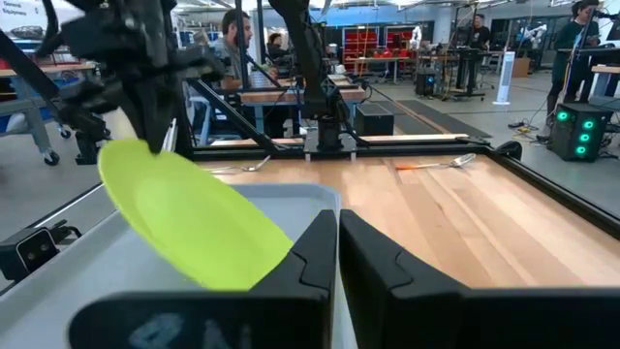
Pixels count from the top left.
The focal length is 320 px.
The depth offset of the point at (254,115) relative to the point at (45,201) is -0.54 m.
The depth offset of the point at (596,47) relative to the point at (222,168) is 2.28 m.
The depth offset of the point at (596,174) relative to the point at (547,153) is -0.54 m.
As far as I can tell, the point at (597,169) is 2.66 m from the camera.
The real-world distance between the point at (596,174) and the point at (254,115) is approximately 2.79 m.
